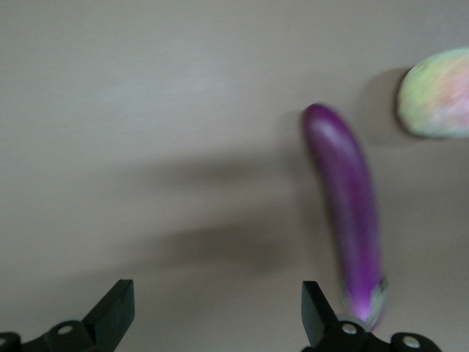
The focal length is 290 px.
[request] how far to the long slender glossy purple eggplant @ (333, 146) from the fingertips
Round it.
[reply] Approximately 15 centimetres.
